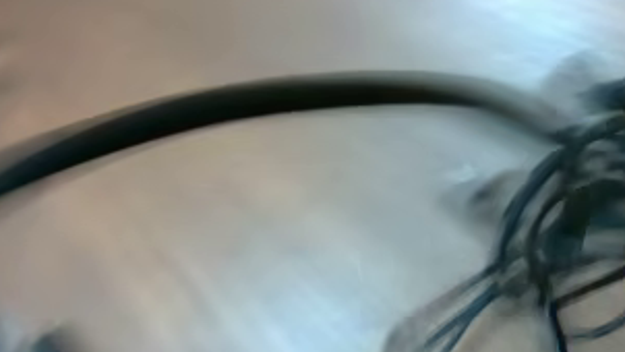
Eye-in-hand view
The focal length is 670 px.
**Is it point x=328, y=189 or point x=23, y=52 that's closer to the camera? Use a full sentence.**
Out of point x=328, y=189 and point x=23, y=52, closest to the camera is point x=328, y=189.

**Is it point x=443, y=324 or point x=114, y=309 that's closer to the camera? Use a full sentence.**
Out of point x=443, y=324 and point x=114, y=309, closest to the camera is point x=443, y=324.

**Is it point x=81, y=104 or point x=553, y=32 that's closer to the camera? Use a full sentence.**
Out of point x=81, y=104 and point x=553, y=32, closest to the camera is point x=553, y=32.

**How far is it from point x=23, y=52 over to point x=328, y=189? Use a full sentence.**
The direct distance between point x=23, y=52 and point x=328, y=189 works out to 37.3 centimeters.

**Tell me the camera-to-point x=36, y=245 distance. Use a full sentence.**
The range from the camera to point x=36, y=245 is 57.9 centimeters.

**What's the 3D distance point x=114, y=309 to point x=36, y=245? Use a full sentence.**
The direct distance between point x=114, y=309 and point x=36, y=245 works out to 12.5 centimeters.

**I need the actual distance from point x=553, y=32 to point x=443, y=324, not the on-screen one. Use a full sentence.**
The estimated distance from point x=443, y=324 to point x=553, y=32 is 13.9 centimeters.

